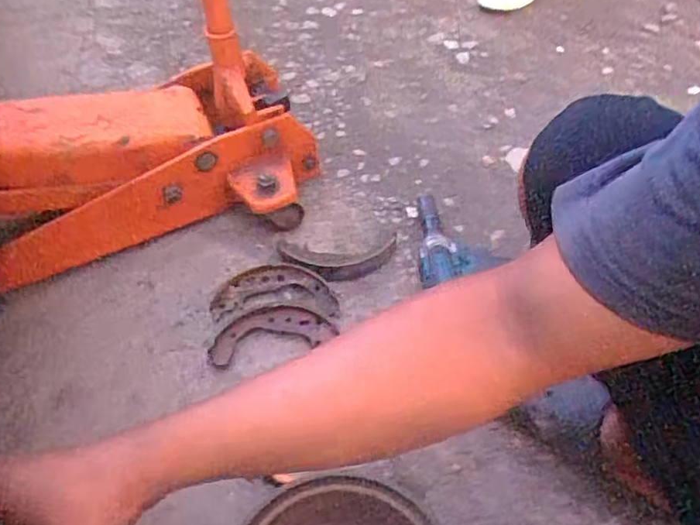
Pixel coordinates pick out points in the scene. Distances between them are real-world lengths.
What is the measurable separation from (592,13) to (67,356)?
1.071 m

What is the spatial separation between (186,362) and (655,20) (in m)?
1.011

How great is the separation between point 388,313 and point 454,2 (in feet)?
3.278

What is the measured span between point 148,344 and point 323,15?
775 mm

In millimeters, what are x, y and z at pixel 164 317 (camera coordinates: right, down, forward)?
(-259, 77, 831)

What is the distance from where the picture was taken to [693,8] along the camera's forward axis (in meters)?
1.090

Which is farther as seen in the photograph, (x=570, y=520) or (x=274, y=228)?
(x=274, y=228)

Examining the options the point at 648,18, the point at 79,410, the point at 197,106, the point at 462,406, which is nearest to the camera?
the point at 462,406

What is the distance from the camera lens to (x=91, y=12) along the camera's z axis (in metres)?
1.190

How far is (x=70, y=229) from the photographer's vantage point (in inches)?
33.34

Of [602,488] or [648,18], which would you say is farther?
[648,18]

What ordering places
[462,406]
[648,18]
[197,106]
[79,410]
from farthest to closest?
1. [648,18]
2. [197,106]
3. [79,410]
4. [462,406]

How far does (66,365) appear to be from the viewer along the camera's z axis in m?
0.748

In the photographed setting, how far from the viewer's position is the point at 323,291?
2.711ft

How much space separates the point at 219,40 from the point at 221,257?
0.301 m

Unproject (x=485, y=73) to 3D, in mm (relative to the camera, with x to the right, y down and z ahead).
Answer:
(243, -340, 1083)

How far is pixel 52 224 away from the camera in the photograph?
2.716 ft

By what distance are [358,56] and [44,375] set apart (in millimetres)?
760

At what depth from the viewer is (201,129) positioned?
0.841m

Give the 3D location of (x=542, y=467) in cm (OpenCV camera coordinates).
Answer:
(21.6, 23.0, 67.8)

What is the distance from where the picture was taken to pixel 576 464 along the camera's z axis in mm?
677

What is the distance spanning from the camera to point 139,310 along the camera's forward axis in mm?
826

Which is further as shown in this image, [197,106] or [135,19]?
[135,19]
